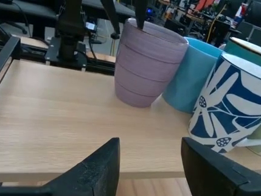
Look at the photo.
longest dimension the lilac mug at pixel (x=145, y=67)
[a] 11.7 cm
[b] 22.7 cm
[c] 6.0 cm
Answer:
a
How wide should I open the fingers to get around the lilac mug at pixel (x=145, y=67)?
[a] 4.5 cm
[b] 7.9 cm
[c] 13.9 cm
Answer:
b
